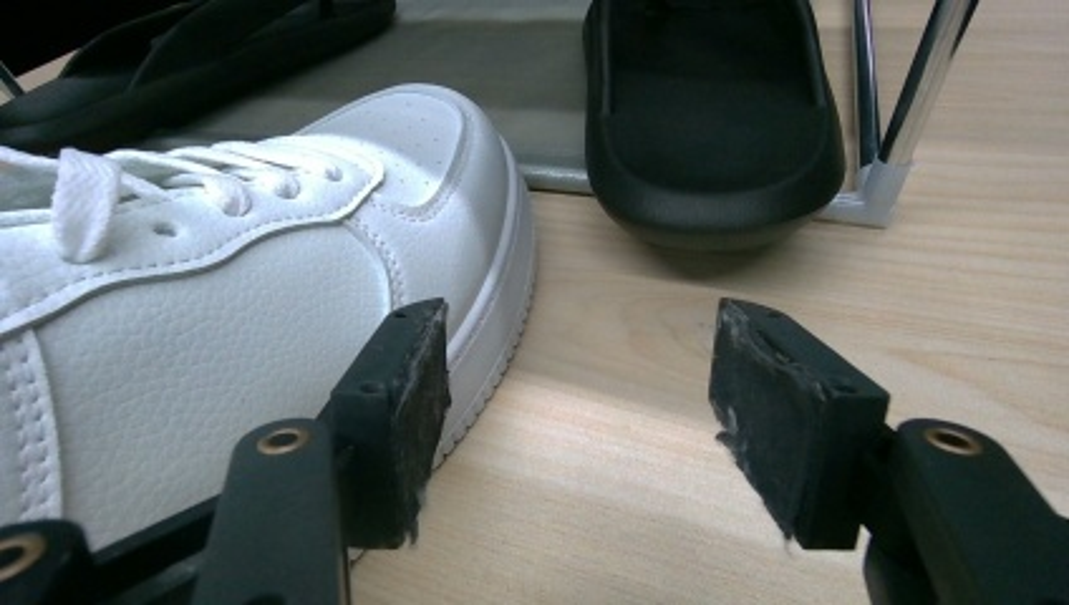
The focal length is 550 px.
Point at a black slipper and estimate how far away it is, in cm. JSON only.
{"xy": [717, 165], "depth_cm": 18.3}
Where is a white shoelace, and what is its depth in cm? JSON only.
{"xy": [84, 175], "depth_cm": 9.0}
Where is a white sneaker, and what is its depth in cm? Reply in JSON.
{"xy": [218, 263], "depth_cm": 10.5}
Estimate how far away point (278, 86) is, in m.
0.367
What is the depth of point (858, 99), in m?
0.257
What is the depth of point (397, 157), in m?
0.167
